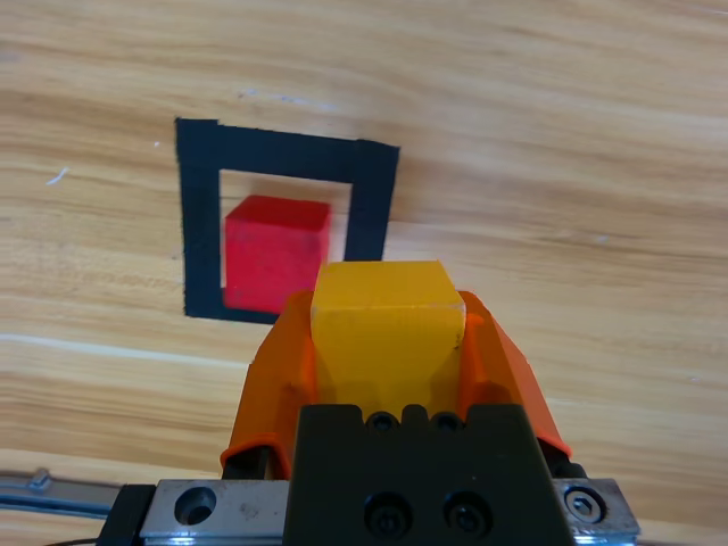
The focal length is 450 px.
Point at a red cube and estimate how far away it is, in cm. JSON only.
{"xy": [276, 238], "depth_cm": 17.8}
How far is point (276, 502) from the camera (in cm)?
7.7
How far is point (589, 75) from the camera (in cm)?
18.7
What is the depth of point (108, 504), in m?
0.291
